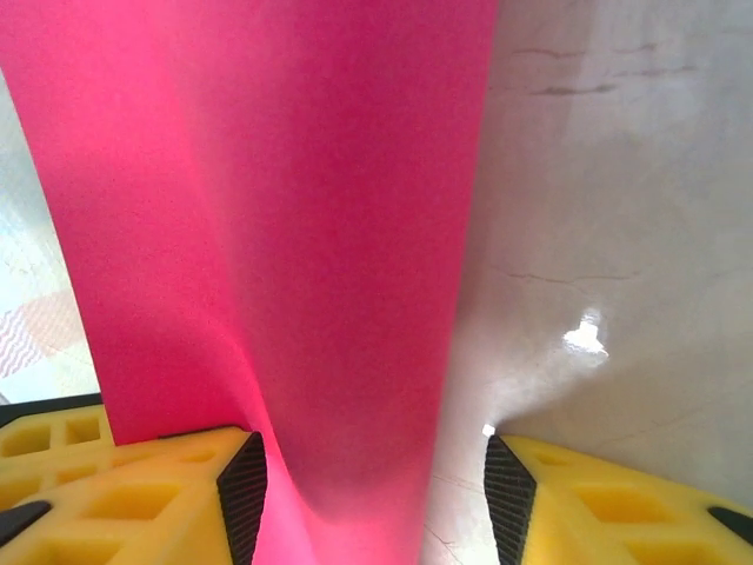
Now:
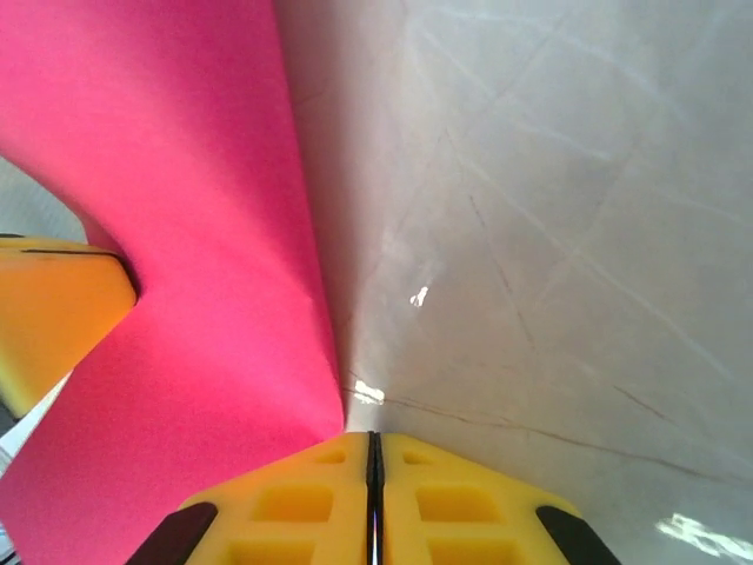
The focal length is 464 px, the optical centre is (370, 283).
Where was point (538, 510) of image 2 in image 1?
on the gripper
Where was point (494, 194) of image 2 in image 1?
out of view
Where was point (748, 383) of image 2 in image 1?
out of view
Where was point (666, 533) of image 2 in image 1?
out of view
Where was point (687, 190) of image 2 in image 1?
out of view
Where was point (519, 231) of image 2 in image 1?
out of view
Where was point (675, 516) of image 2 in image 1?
out of view
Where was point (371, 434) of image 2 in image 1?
on the gripper
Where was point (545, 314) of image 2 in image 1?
out of view
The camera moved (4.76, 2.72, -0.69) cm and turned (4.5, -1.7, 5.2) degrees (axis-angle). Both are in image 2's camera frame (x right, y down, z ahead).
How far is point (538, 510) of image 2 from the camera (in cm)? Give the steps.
Match in image 1: it moves with the camera, so can't triangulate
Depth: about 6.2 cm
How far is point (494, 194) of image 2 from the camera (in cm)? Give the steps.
Match in image 1: out of view, so can't triangulate
Depth: about 6.0 cm
